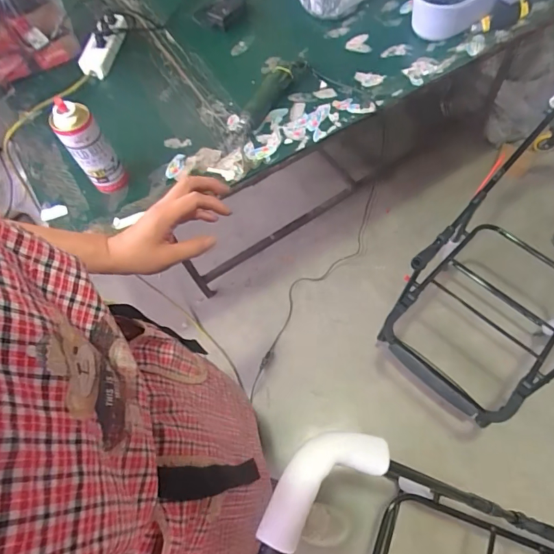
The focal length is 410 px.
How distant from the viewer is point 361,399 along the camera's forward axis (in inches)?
48.97

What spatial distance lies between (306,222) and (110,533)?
1.239 m

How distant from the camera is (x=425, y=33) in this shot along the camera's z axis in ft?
3.171

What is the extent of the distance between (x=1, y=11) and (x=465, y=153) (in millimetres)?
1470

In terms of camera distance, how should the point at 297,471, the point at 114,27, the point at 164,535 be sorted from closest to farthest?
the point at 164,535, the point at 297,471, the point at 114,27

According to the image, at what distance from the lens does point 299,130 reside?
33.08 inches

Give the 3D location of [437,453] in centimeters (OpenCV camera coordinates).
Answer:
(48.6, 52.7, 116.8)

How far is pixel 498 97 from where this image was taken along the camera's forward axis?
1535 millimetres

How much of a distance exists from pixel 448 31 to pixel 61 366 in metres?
1.087

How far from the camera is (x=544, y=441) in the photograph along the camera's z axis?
1.110m

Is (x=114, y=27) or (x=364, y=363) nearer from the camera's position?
(x=114, y=27)

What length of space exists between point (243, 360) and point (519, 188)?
4.407ft

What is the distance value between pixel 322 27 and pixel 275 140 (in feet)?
1.180

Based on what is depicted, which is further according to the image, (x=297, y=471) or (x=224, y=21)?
(x=224, y=21)

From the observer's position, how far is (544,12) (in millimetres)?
977

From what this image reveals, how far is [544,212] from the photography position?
1509 millimetres

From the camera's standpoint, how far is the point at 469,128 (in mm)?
1557

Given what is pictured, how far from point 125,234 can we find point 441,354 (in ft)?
3.870

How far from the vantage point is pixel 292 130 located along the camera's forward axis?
0.844 metres

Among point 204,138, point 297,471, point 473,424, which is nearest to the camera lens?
point 297,471

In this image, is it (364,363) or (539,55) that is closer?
(364,363)

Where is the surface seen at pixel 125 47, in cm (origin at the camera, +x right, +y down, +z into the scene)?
(-32.7, -50.8, 95.9)

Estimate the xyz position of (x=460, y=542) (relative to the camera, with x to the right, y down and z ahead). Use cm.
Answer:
(50.5, 72.5, 105.8)
